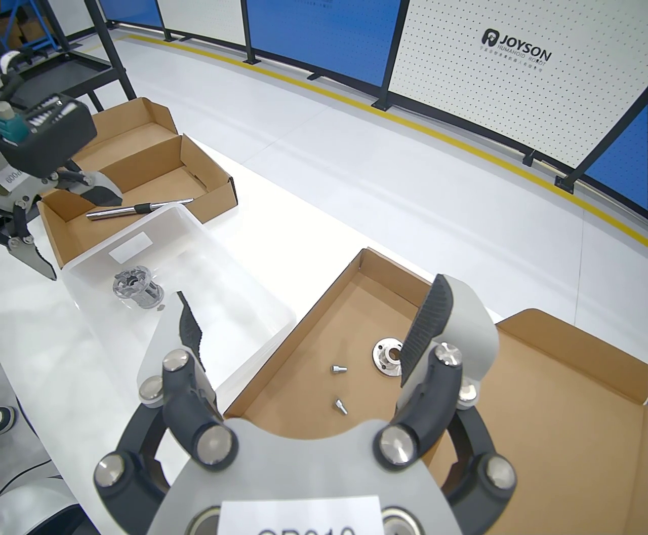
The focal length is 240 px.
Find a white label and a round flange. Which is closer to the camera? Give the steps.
White label: at (358, 515), depth ≈ 4.5 cm
Round flange: at (386, 353), depth ≈ 34.8 cm
Comparison: 4.5 < 34.8
Answer: white label
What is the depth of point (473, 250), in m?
1.04
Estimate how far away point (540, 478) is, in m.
0.23
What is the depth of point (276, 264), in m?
0.44
